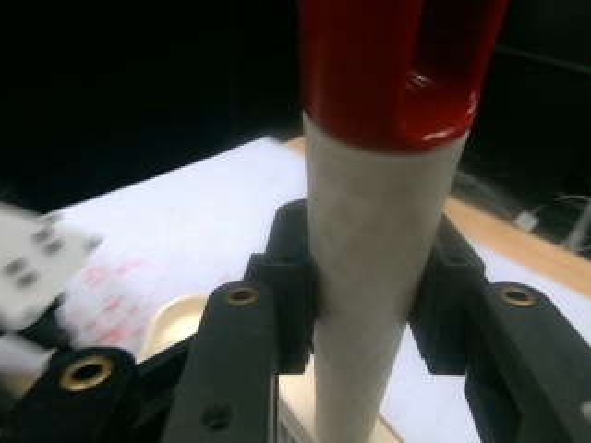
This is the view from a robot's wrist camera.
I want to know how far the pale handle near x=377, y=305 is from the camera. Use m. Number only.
0.078

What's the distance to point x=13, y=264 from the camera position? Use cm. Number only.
16.7

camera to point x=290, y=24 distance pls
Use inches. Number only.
55.3

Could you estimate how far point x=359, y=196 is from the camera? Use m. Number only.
0.061

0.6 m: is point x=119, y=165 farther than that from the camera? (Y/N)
Y.

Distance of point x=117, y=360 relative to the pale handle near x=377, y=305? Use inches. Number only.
1.8

